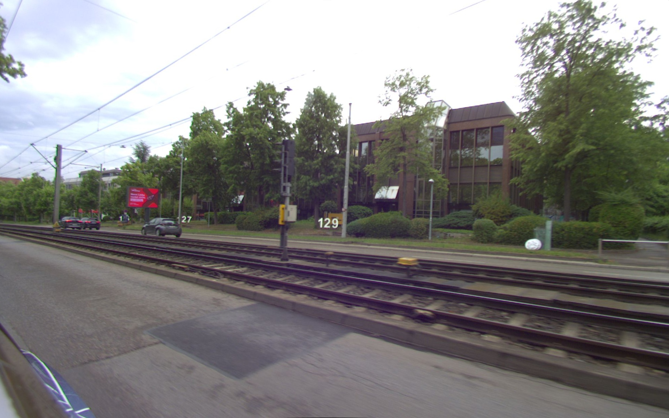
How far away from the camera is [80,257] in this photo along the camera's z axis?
12.0 m

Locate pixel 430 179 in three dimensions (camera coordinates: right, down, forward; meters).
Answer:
(7.97, -2.16, 27.40)

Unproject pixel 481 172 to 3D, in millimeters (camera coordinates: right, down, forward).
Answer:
(13151, -2953, 30086)

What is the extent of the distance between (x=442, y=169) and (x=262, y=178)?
1813 centimetres

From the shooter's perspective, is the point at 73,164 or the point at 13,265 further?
the point at 73,164

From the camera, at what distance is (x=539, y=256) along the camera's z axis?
15290mm

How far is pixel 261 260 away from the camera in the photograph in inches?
431

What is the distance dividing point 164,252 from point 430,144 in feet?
68.5

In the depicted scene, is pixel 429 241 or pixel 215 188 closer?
pixel 429 241

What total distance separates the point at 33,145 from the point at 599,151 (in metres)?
40.3

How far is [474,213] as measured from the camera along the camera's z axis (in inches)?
1210

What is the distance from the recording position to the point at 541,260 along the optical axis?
1480 cm

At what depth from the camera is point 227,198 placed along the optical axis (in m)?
46.1

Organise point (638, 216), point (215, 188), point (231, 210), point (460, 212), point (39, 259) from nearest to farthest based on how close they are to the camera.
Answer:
1. point (39, 259)
2. point (638, 216)
3. point (460, 212)
4. point (215, 188)
5. point (231, 210)

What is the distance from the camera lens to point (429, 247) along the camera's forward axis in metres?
18.6

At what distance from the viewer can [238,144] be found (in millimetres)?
36358

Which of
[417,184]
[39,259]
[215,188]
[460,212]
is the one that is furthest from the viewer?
[215,188]

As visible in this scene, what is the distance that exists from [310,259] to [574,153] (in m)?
16.4

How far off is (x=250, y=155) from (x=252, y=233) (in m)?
8.20

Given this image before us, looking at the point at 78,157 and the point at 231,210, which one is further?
the point at 231,210

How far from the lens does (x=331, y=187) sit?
3174 cm

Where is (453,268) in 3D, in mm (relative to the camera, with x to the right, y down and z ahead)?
(3469, 1657, 9724)

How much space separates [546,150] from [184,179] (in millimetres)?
42778
